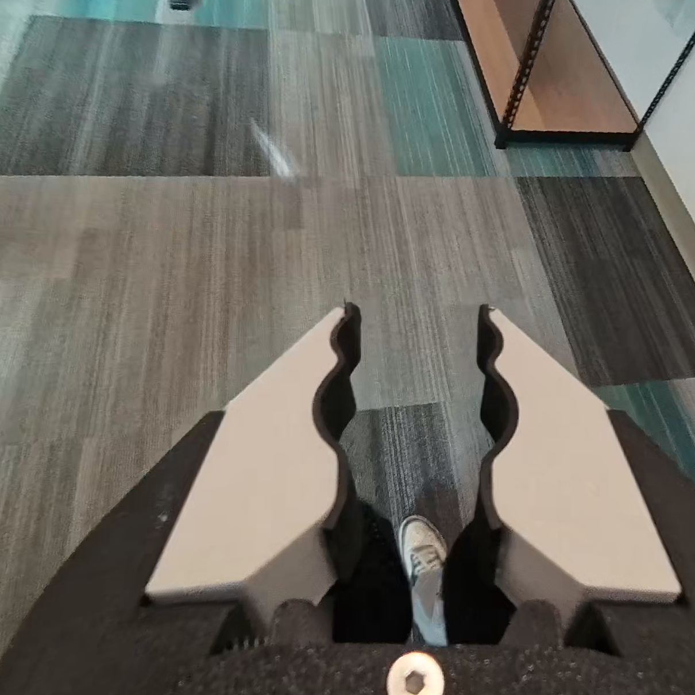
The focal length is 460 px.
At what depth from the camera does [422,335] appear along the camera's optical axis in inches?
56.47

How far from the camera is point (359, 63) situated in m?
2.122

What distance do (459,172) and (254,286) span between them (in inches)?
36.33

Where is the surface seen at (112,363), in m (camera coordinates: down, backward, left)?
(0.049, -1.394, 0.622)

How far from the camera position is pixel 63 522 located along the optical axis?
118.9 cm

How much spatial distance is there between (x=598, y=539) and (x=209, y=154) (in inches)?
77.24

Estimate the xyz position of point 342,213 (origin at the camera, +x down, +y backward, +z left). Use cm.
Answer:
(-46.9, -167.9, 0.0)

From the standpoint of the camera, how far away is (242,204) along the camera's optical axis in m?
1.693

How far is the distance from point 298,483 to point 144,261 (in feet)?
5.344

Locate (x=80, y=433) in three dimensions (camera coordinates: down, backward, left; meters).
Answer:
(0.223, -1.295, 0.655)

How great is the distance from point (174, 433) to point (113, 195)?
0.893 m

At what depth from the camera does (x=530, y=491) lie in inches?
2.84

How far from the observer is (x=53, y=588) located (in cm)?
6.9

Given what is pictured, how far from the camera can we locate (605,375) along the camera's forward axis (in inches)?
53.31

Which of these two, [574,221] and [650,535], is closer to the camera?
[650,535]

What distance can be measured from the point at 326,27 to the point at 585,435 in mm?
2634

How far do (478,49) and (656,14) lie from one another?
720 mm

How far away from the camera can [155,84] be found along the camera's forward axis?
1.996m

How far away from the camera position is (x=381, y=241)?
63.74 inches
